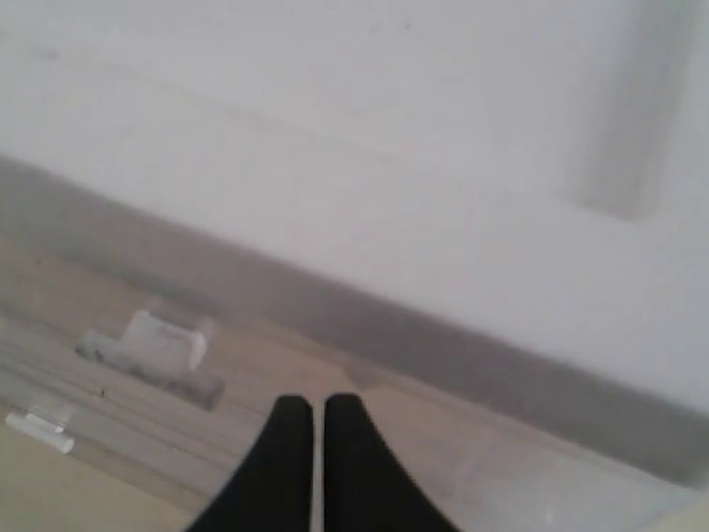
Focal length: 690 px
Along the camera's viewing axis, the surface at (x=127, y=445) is 30.2 centimetres out.
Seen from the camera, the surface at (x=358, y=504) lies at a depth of 8.2 centimetres.
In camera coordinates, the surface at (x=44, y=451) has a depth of 30.2 centimetres.
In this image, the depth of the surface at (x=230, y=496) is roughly 8.2 centimetres.
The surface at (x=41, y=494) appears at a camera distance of 29.2 centimetres.
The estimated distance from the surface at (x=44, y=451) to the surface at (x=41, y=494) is 1.9 centimetres.
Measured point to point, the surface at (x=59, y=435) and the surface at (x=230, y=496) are 25.6 centimetres apart.
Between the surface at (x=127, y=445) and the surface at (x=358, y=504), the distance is 24.7 centimetres.
